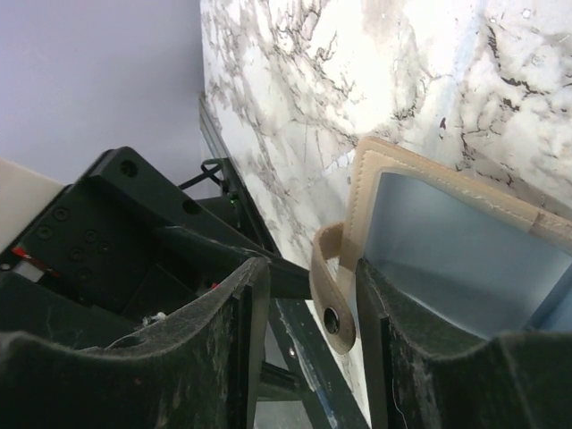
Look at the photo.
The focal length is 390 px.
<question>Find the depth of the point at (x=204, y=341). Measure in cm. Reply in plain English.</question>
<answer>Somewhere near 7.6 centimetres.</answer>
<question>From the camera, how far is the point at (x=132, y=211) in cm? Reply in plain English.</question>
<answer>I'd say 19.0 centimetres.</answer>
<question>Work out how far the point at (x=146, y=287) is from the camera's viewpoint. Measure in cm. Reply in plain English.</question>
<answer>Approximately 19.5 centimetres.</answer>
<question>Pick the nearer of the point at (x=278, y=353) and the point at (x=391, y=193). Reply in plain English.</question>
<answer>The point at (x=391, y=193) is closest.</answer>
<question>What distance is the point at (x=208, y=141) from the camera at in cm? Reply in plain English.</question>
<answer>67.1 centimetres from the camera.</answer>
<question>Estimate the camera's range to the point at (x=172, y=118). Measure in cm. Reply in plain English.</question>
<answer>It's 69.3 centimetres away.</answer>
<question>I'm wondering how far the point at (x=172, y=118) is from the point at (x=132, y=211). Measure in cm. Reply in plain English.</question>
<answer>Approximately 54.4 centimetres.</answer>
